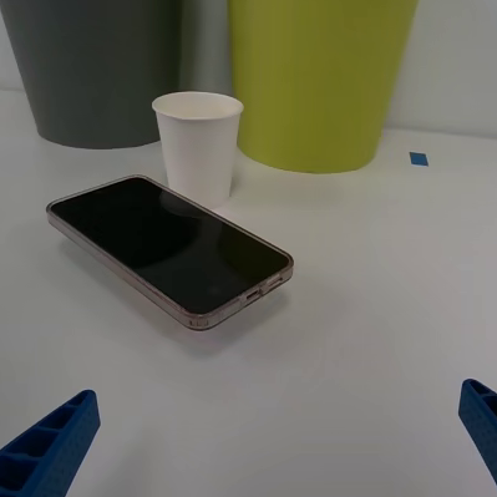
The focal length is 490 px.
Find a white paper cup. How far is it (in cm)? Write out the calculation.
Position in the image: (199, 141)
Edge pixels: (163, 143), (234, 153)
Apparent size = sqrt((234 - 163)^2 + (153 - 143)^2) = 72 px
True size ≈ 5.8 cm
Distance = focal length * true size / apparent size = 490 * 5.8 / 72 = 39.5 cm
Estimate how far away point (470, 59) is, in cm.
58.6
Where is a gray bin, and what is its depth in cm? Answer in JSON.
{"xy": [91, 3], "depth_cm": 42.9}
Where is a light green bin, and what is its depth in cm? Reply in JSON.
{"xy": [319, 16], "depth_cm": 40.7}
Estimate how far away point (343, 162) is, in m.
0.499
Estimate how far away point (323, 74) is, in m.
0.438
